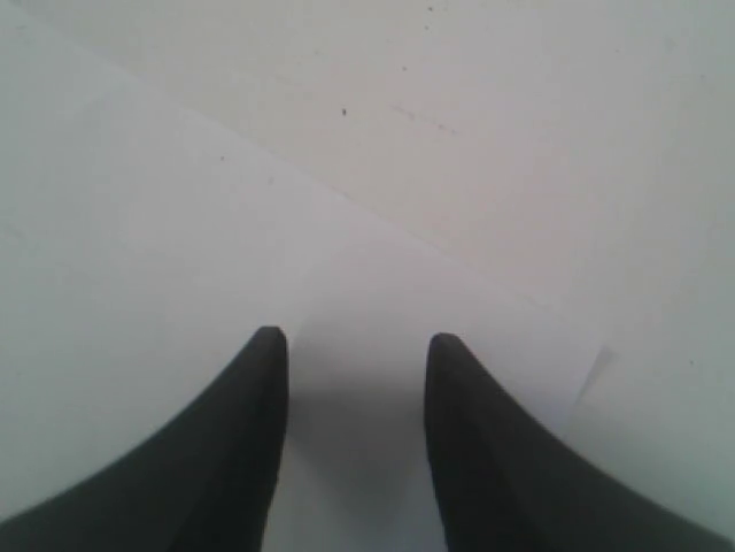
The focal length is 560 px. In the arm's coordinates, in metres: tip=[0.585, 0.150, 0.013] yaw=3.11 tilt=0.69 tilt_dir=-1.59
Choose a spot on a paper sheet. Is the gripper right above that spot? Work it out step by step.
Paper sheet: pixel (159, 238)
Spot straight below the gripper: (363, 407)
Gap right in the image ≈ -0.053 m
Gap up in the image ≈ 0.040 m
Image right, in the arm's axes = (cos(yaw), sin(yaw)) = (cos(3.11), sin(3.11)) = (-1.000, 0.032)
Image up, in the arm's axes = (-sin(yaw), cos(yaw)) = (-0.032, -1.000)
Move = gap right × image right + gap up × image up = -0.053 × (-1.000, 0.032) + 0.040 × (-0.032, -1.000) = (0.052, -0.042) m
Goal = tip + move = (0.585, 0.150) + (0.052, -0.042) = (0.637, 0.108) m
Distance to move = √(0.052² + (-0.042)²) = 0.067 m
Lined up (within 0.02 m)? 0.067 ≥ 0.02, so no
